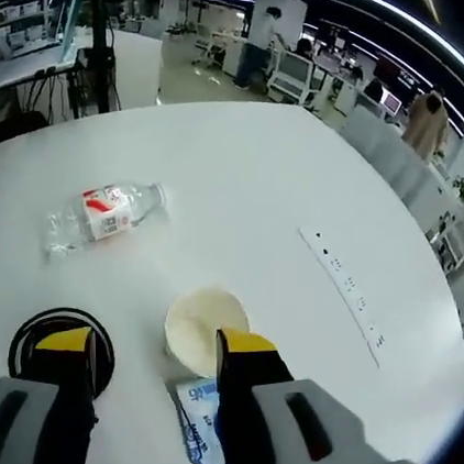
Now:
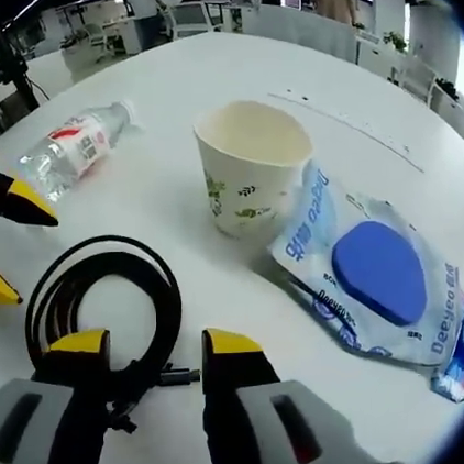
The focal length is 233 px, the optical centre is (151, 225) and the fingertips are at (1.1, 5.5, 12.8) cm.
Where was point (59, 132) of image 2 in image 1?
[94, 201]
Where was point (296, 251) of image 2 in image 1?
[196, 394]
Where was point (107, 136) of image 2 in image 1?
[132, 218]
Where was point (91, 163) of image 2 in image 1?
[109, 235]
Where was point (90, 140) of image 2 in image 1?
[115, 220]
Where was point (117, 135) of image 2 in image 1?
[145, 214]
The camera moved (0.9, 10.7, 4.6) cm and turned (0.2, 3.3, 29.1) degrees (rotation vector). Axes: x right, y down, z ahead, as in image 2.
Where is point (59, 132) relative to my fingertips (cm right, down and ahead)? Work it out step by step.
Same point in image 1: (94, 201)
Lens distortion: too large to triangulate
Depth by eye ≈ 21.3 cm
Right of the camera ≈ -9.4 cm
Down from the camera ≈ -9.6 cm
From the fingertips = (right, down, depth) - fingertips = (-9.4, -9.6, 21.3) - (1.1, 5.5, 12.8) = (-10.5, -15.1, 8.5) cm
Between the fingers? no
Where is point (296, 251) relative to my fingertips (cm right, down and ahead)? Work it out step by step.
Same point in image 1: (196, 394)
Lens distortion: too large to triangulate
Depth by eye ≈ 13.4 cm
Right of the camera ≈ 9.8 cm
Down from the camera ≈ 1.8 cm
From the fingertips = (right, down, depth) - fingertips = (9.8, 1.8, 13.4) - (1.1, 5.5, 12.8) = (8.7, -3.7, 0.6) cm
Between the fingers? no
